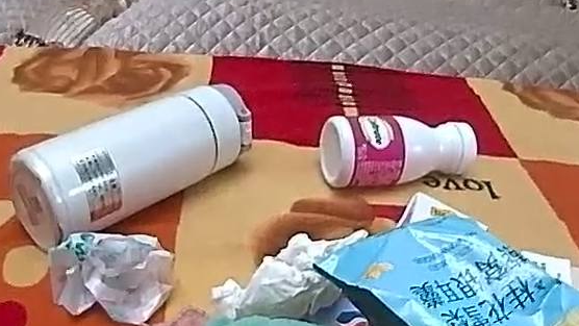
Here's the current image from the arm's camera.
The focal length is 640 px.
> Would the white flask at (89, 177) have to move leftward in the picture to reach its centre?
No
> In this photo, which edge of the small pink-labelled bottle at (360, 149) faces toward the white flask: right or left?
Left
